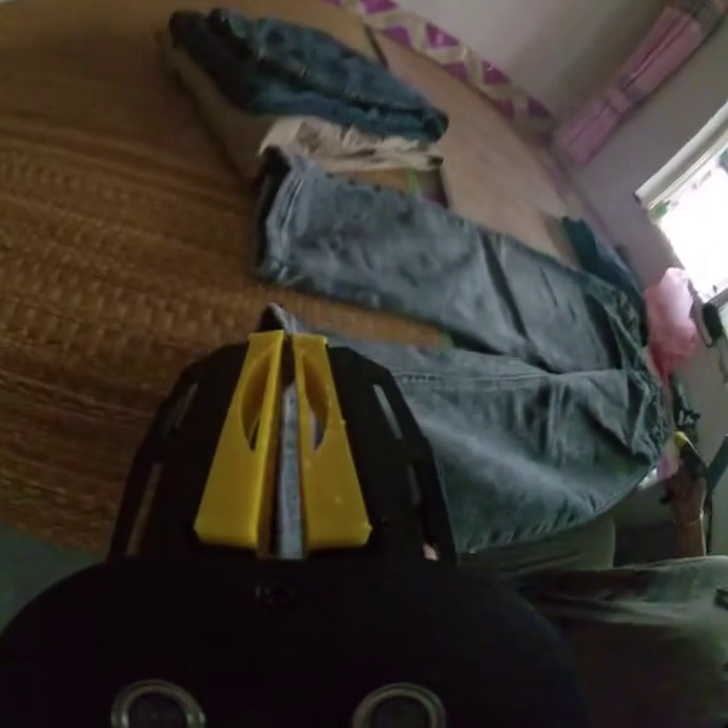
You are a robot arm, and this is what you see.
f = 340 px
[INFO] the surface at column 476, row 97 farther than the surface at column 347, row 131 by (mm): 1239
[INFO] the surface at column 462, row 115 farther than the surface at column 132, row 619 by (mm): 1108
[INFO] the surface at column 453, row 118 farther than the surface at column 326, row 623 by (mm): 975
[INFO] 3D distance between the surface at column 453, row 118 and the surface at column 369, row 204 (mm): 922
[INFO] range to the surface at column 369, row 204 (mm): 445
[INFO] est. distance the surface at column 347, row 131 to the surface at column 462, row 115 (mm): 1067
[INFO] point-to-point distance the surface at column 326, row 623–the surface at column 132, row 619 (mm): 31
